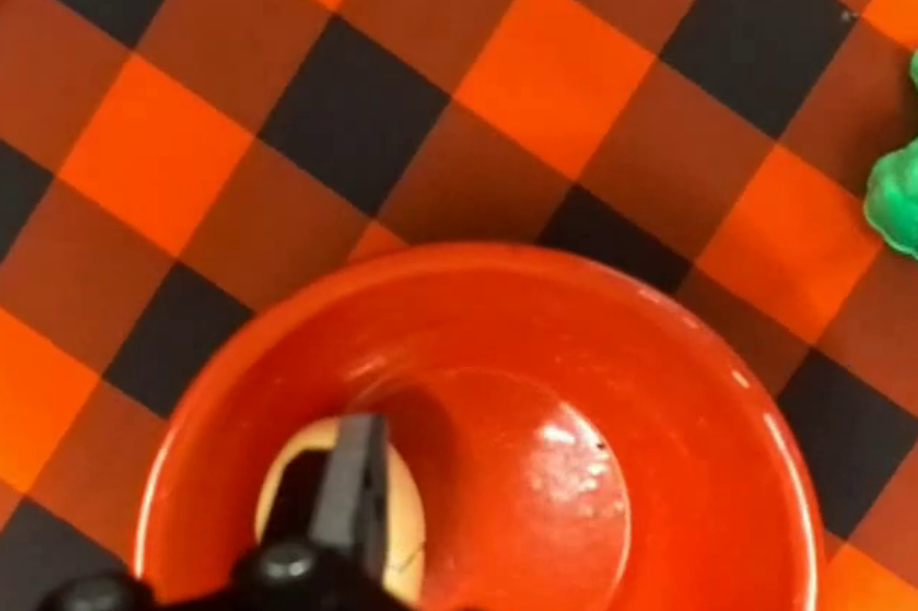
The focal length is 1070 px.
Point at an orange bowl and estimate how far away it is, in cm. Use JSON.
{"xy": [586, 429], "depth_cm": 29.9}
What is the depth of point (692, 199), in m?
0.294
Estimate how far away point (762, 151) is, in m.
0.293
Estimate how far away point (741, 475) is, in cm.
25.9
